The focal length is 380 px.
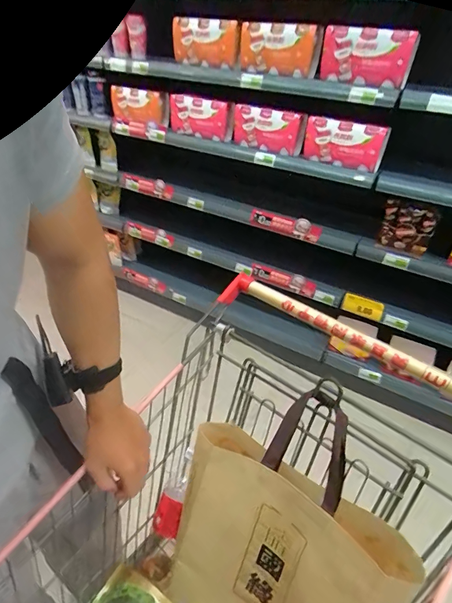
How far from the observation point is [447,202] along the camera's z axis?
119.3cm

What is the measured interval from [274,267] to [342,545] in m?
1.173

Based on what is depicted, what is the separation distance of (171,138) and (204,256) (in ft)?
1.702

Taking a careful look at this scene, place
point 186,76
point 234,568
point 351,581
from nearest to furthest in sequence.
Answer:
point 351,581, point 234,568, point 186,76

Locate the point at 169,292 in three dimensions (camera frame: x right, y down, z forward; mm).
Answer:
(-286, -45, 1891)

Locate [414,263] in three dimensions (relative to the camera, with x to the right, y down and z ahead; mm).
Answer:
(645, -129, 1285)

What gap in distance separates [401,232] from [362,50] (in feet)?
1.852

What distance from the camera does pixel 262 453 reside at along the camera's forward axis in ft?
1.974

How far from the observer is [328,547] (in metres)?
0.502

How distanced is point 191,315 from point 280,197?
27.14 inches

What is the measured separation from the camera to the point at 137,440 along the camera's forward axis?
519 mm

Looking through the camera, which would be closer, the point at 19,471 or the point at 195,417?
the point at 19,471

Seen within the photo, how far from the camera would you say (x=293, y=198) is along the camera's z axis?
4.797ft

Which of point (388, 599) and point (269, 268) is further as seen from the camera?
point (269, 268)

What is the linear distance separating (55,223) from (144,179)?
1367mm

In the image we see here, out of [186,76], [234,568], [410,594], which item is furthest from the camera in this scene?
[186,76]

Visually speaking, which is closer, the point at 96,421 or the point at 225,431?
the point at 96,421

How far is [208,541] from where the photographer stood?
639 mm

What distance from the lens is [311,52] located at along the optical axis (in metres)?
1.141

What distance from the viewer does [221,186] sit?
5.354ft

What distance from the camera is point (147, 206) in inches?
72.53

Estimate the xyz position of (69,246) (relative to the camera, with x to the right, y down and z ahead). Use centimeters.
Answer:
(-17.8, -6.2, 42.6)

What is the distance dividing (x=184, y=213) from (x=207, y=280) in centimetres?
33.8
